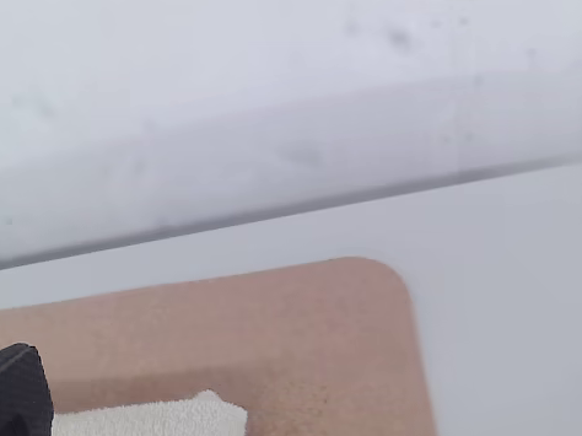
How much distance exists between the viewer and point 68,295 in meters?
0.49

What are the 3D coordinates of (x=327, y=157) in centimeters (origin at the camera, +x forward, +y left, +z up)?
(75.1, -4.0, 6.7)

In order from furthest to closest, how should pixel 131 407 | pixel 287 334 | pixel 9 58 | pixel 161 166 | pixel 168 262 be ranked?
1. pixel 161 166
2. pixel 9 58
3. pixel 168 262
4. pixel 287 334
5. pixel 131 407

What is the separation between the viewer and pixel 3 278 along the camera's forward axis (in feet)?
1.73

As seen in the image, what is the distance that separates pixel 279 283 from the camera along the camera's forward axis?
454mm

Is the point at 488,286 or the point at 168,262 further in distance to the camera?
the point at 168,262

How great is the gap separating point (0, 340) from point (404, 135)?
479 millimetres

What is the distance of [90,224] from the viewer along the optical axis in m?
0.80

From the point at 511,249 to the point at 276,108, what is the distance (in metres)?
0.35

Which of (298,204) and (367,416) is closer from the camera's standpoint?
(367,416)

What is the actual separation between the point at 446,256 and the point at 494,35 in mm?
322

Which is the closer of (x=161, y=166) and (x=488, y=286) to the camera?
(x=488, y=286)

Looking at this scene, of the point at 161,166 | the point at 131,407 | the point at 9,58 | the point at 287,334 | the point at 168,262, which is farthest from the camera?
the point at 161,166

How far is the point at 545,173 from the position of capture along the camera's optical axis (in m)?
0.48

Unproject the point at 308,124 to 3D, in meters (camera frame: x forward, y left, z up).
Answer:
(0.724, -0.019, 0.100)

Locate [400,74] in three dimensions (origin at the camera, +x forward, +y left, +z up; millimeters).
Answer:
(687, -113, 150)

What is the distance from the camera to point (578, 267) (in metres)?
0.41

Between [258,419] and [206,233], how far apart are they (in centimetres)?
18.2

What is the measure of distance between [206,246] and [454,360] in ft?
0.69

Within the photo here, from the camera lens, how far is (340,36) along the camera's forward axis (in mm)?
659

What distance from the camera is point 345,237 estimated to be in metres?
0.48

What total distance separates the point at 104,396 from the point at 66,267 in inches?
5.87

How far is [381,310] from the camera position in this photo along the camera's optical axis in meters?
0.41
